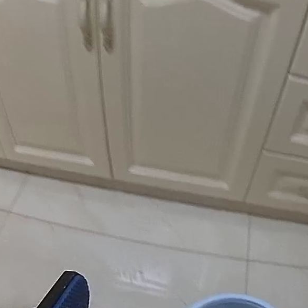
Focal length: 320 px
From where the camera stands, is the point at (232, 287) or the point at (43, 219) closer? the point at (232, 287)
Is the point at (157, 139) set back farther from the camera than the point at (52, 31)? yes
What distance is there between the point at (52, 31) and the point at (157, 139)? 12.1 inches
Depth to the point at (271, 225), please. 32.9 inches
Find the depth of the point at (179, 36). 20.6 inches
How far does the camera sit from the point at (52, 90)? 26.5 inches
